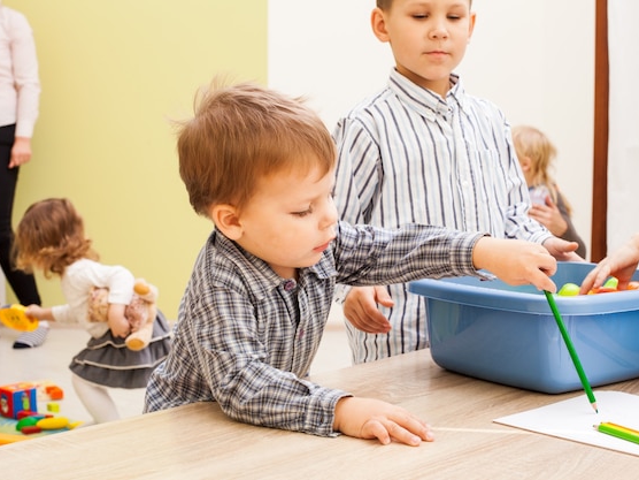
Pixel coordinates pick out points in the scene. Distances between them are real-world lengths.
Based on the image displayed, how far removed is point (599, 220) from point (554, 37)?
1.18 metres

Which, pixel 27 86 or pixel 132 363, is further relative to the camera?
pixel 27 86

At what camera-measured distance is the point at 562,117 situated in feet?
11.4

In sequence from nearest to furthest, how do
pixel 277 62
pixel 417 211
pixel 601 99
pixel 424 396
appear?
pixel 424 396 < pixel 417 211 < pixel 601 99 < pixel 277 62

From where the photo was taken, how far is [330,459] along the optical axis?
2.43 ft

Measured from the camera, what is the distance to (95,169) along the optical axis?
396 cm

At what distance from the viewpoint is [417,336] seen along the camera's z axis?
135 centimetres

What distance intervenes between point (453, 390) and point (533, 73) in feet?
9.09

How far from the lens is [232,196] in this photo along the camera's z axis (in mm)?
907

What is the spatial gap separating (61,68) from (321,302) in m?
3.30

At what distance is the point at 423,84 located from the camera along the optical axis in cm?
143

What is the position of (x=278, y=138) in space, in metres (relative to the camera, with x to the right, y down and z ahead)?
(-0.04, -0.10, 0.89)

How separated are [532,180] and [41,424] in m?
1.71

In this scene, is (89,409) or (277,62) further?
(277,62)

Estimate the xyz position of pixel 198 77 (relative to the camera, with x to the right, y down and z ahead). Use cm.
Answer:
(-52, -69, 384)

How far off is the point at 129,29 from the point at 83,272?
1.65 meters

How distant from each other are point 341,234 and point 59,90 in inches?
128

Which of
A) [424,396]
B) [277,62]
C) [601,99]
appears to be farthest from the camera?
[277,62]

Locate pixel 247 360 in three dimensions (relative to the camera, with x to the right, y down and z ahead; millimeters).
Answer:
(-70, 117, 874)

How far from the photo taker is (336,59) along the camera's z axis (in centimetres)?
362

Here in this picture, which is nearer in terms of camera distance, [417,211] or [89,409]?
[417,211]

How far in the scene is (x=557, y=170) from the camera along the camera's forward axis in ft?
11.4

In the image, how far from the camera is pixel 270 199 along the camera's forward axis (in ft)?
2.95
